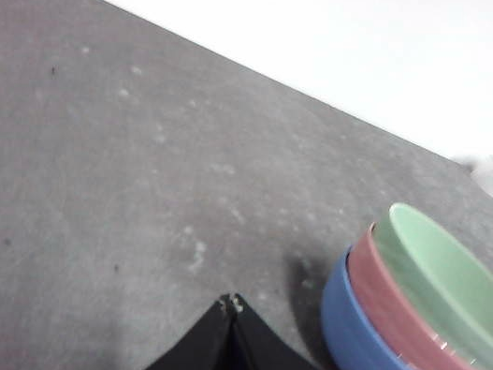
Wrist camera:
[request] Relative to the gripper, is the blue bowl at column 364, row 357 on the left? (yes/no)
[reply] no
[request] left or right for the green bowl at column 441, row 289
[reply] For the green bowl at column 441, row 289, it's right.
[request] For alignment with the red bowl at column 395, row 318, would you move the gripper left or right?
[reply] I'm going with right.
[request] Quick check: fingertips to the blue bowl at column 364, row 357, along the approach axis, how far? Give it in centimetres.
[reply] About 14 cm.
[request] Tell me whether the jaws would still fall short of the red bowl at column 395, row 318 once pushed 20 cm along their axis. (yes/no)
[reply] no
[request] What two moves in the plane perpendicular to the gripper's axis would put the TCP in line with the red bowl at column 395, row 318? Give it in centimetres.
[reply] It's 11 cm right and 8 cm down in the gripper's frame.
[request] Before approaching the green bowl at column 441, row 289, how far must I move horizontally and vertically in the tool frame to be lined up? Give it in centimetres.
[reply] Shift 13 cm right and 6 cm down.
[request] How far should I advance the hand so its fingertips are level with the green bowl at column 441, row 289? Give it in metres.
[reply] It's 0.12 m.
